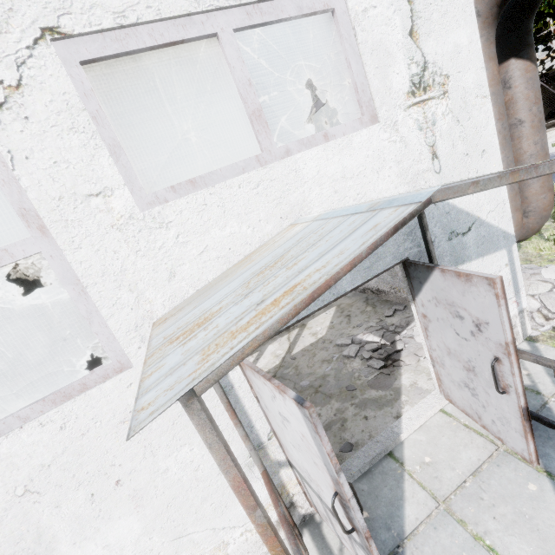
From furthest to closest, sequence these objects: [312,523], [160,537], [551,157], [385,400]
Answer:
[551,157] → [385,400] → [312,523] → [160,537]

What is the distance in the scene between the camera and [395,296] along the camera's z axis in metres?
6.97

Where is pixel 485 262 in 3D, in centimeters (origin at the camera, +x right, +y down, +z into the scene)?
(297, -22, 397)

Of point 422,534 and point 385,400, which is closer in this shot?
point 422,534

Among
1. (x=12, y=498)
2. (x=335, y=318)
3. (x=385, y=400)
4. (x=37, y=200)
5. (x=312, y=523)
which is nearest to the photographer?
(x=37, y=200)

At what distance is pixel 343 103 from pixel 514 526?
6.70 metres

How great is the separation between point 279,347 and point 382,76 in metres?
5.90

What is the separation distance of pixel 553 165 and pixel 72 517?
4552 mm

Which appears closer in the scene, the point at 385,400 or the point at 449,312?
the point at 449,312

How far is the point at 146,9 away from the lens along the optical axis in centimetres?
220

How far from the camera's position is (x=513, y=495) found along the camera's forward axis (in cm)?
278

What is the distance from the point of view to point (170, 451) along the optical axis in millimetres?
2643

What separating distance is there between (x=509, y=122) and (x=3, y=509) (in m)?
8.23

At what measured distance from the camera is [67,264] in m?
2.22

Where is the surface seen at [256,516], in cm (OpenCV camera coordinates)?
(-10, 109, 126)

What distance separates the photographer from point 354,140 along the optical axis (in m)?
3.00

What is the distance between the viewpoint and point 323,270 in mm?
1272

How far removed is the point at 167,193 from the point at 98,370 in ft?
5.38

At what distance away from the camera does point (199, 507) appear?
281 cm

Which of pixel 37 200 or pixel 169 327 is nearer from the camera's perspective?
pixel 169 327

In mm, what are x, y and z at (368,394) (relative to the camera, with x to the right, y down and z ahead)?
(1503, 1934, 4602)

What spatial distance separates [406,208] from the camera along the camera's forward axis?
1.36 metres

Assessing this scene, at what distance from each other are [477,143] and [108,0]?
4232 mm
